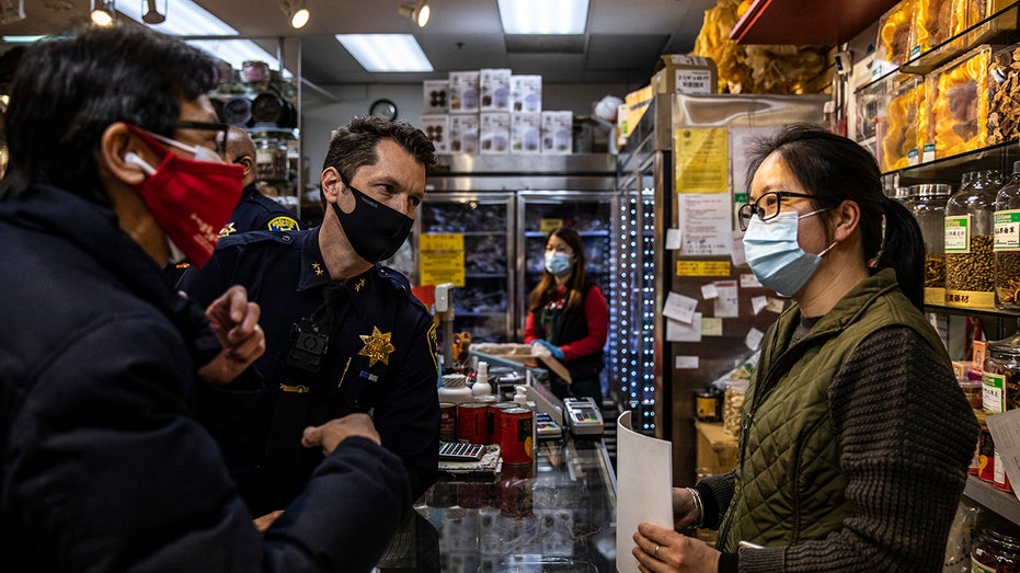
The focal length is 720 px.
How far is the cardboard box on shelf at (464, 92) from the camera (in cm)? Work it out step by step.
Edges: (464, 71), (464, 113)
True span ≈ 38.2 cm
Span in the image = 113 − 71 = 42 px
Depth = focal length × true span / span in the image = 720 × 38.2 / 42 = 654.9 cm
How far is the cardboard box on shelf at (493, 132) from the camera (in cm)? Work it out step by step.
Edges: (495, 111), (495, 154)
True span ≈ 38.3 cm
Span in the image = 154 − 111 = 43 px
Depth = focal length × true span / span in the image = 720 × 38.3 / 43 = 641.3 cm
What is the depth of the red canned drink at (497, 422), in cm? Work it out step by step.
Edges: (514, 402), (491, 443)
True span ≈ 17.4 cm
Span in the image = √((514 − 491)² + (443 − 402)²) = 47 px
Depth = focal length × true span / span in the image = 720 × 17.4 / 47 = 266.6 cm
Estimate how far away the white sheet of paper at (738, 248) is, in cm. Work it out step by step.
Edges: (735, 230), (739, 267)
True span ≈ 21.6 cm
Span in the image = √((739 − 735)² + (267 − 230)²) = 37 px
Depth = focal length × true span / span in the image = 720 × 21.6 / 37 = 420.3 cm
